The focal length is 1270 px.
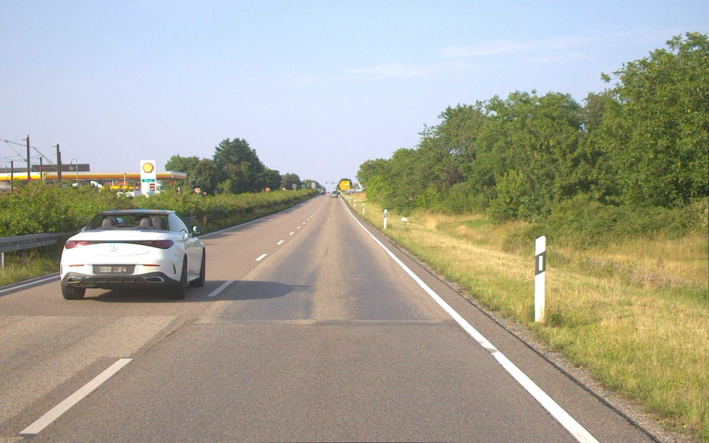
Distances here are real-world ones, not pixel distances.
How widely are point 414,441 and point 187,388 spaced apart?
2869mm

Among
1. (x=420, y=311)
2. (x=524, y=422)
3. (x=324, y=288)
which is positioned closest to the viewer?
(x=524, y=422)

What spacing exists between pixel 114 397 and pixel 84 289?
758 cm

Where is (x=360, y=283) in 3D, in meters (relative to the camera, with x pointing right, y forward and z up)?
(0.16, 23.79, -1.24)

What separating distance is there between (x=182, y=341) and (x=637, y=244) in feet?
124

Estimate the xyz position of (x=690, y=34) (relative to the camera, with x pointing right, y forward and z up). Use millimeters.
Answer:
(17956, 67193, 9606)

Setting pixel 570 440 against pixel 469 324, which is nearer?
pixel 570 440

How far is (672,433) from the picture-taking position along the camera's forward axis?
28.7 ft

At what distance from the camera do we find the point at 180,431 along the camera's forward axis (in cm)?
847

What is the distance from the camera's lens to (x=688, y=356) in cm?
1296

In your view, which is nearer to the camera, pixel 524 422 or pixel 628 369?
pixel 524 422

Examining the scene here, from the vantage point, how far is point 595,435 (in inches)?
331

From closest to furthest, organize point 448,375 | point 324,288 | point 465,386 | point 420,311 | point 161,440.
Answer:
1. point 161,440
2. point 465,386
3. point 448,375
4. point 420,311
5. point 324,288

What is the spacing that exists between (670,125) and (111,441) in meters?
59.6

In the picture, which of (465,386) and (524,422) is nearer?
(524,422)

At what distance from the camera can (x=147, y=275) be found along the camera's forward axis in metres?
17.4

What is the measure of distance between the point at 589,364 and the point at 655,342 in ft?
7.60

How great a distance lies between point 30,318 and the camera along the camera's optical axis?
54.3 feet

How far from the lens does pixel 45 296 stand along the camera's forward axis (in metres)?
20.2

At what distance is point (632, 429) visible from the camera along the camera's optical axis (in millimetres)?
8594

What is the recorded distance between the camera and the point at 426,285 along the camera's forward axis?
2312cm

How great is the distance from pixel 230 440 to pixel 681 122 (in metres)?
60.4

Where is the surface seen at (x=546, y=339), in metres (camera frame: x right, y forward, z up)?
(2.20, 14.36, -1.38)
